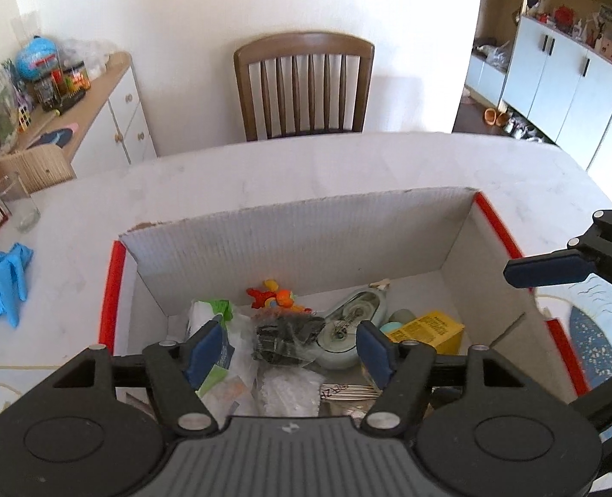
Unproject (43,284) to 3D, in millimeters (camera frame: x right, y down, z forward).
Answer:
(-310, 43, 286)

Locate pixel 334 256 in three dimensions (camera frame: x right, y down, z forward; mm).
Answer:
(23, 7, 259)

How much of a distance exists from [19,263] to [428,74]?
1384mm

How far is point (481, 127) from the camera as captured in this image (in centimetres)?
213.1

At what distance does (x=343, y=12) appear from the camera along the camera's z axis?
33.33 inches

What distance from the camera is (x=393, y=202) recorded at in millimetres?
227

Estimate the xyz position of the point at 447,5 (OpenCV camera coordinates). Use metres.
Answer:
(0.541, -0.901, 0.856)

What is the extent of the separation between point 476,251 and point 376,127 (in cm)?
113.3

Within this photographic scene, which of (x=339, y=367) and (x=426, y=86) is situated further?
(x=426, y=86)

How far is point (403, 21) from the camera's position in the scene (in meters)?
0.90

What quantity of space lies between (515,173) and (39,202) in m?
0.77

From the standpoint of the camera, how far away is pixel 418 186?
15.72 inches

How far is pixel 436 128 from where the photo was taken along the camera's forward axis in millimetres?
1316

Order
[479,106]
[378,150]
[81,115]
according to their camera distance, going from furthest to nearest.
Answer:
[479,106]
[81,115]
[378,150]

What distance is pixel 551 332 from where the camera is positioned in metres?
0.16

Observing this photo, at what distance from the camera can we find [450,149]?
46.3cm

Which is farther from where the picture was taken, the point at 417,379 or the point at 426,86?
the point at 426,86

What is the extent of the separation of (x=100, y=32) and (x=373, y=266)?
1.04 m

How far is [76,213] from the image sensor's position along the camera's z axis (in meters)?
0.36

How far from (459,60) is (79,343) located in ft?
4.83

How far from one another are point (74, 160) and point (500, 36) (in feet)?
10.86

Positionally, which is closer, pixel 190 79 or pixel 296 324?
pixel 296 324

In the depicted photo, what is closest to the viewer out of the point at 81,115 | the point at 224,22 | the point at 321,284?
the point at 321,284
